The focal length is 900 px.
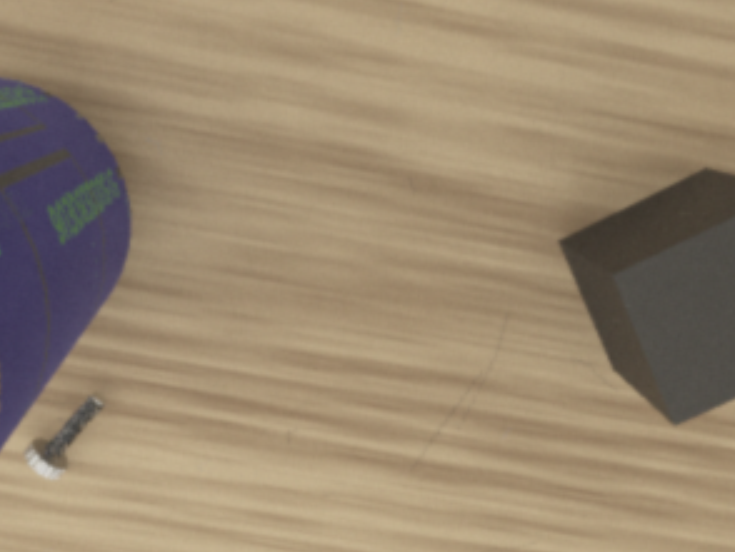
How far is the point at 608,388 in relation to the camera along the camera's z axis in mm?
246

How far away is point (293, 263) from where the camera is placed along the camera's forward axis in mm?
230

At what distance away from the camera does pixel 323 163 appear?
0.225m

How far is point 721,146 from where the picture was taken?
0.234 m

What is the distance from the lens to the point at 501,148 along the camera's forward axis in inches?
9.00

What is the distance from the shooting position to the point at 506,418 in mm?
245

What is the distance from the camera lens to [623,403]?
247 millimetres

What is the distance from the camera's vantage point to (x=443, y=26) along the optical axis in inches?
8.69
